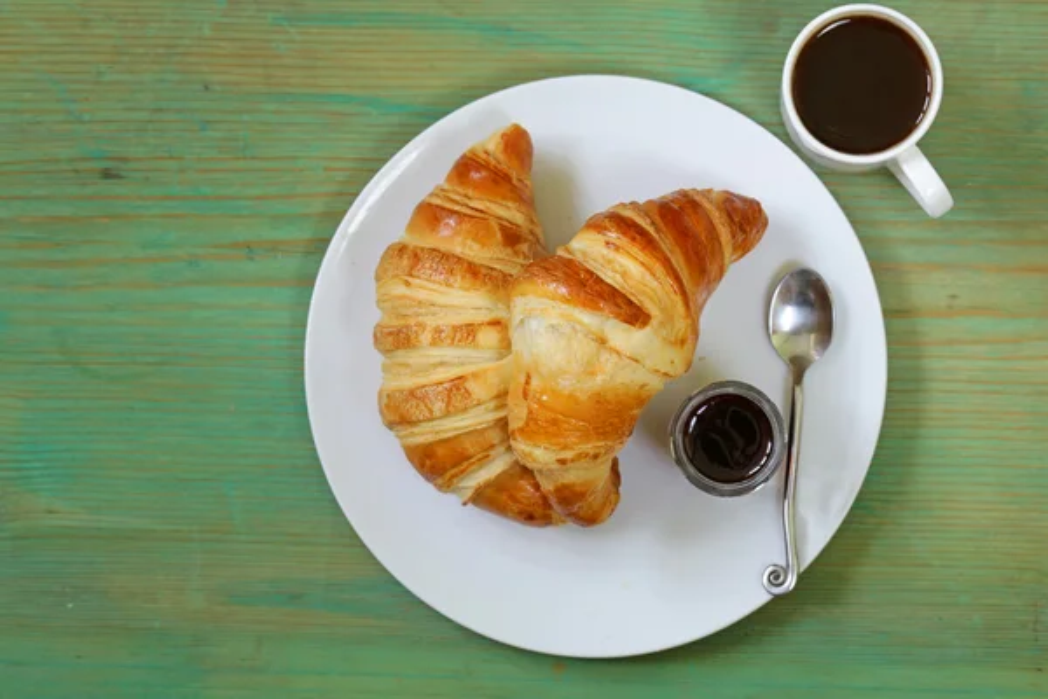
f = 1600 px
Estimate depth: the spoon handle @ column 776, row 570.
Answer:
about 67.6 cm
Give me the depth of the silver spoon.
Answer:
about 68.2 cm
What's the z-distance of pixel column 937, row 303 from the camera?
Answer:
about 71.0 cm
